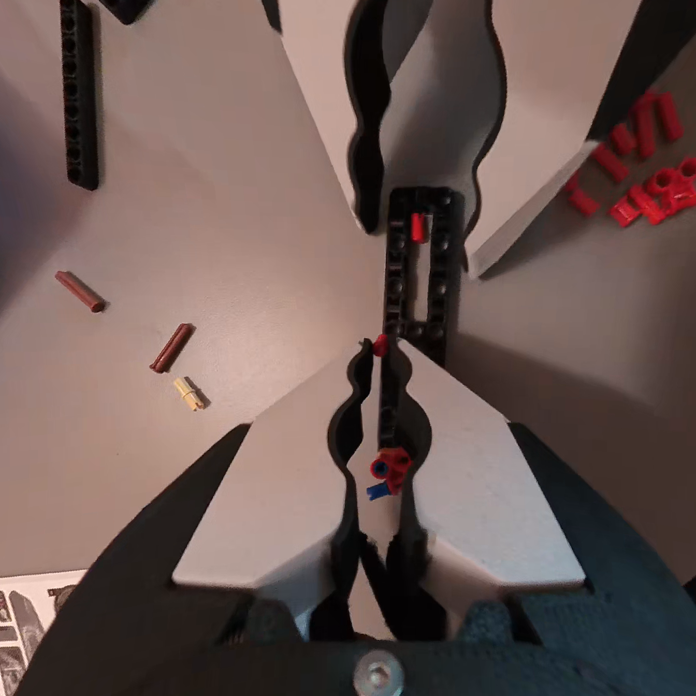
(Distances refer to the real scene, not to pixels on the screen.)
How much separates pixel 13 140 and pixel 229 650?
235 mm

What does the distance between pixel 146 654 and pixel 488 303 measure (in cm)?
14.2

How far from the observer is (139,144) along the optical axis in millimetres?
189

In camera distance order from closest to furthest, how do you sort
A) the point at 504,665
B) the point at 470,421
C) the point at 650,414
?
the point at 504,665, the point at 470,421, the point at 650,414

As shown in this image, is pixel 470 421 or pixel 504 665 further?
pixel 470 421

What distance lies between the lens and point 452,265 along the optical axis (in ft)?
0.523

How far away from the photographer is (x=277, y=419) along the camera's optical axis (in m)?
0.097

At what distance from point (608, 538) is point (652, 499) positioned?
0.109 meters

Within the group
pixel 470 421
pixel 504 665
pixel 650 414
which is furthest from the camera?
pixel 650 414

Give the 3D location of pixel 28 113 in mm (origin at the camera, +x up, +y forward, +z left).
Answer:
(97, 201, 134)

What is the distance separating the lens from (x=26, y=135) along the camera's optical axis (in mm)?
201

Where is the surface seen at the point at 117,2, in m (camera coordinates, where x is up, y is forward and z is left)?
(0.129, 0.181, 0.086)

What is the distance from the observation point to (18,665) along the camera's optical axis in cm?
20.7

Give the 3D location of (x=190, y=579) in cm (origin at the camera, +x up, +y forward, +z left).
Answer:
(-3.6, 6.2, 2.4)

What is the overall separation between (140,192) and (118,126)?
0.092 feet

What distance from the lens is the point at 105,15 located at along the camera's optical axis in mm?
192

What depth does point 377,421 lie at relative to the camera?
166 mm

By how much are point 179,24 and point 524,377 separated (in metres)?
0.193

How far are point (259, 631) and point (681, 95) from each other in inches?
7.75

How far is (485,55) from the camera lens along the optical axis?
0.157 meters

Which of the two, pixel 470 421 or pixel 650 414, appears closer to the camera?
pixel 470 421

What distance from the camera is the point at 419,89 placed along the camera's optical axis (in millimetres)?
162

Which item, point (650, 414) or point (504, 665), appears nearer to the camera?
point (504, 665)
